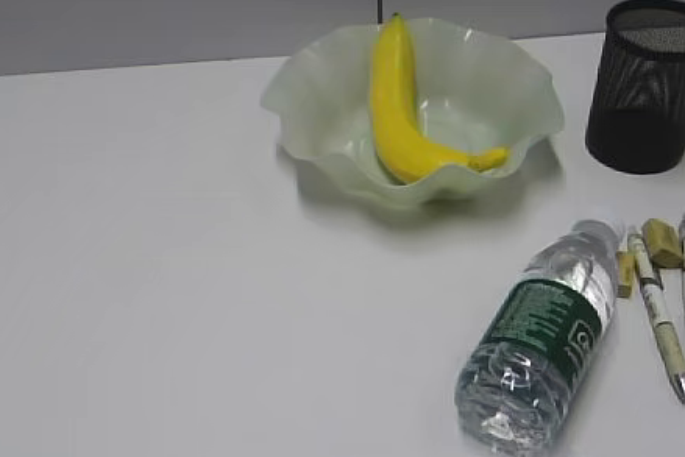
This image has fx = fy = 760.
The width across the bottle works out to 5.4 centimetres.
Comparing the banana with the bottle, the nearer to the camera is the bottle.
